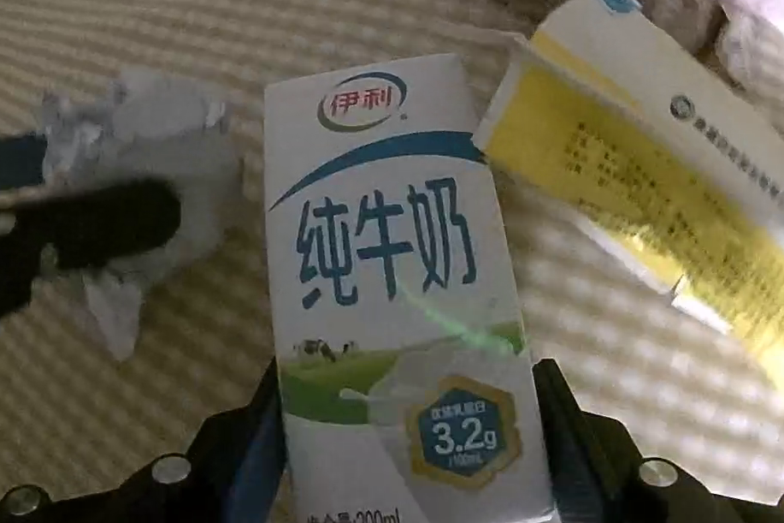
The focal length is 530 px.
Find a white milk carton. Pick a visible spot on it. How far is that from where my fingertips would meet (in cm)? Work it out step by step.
Where the fingertips would meet: at (417, 384), depth ~ 12.9 cm
White milk carton: at (403, 299), depth ~ 10.3 cm
Forward = object depth - fingertip depth = 10.3 - 12.9 = -2.6 cm
Right of the fingertips ~ -0.3 cm
Down from the fingertips ~ -2.5 cm
Straight-line distance = sqrt(forward**2 + right**2 + down**2) = sqrt((-2.6)**2 + (-0.3)**2 + (-2.5)**2) = 3.6 cm
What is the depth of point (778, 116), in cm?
14.5
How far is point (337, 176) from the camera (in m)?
0.113
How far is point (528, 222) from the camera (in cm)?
15.0
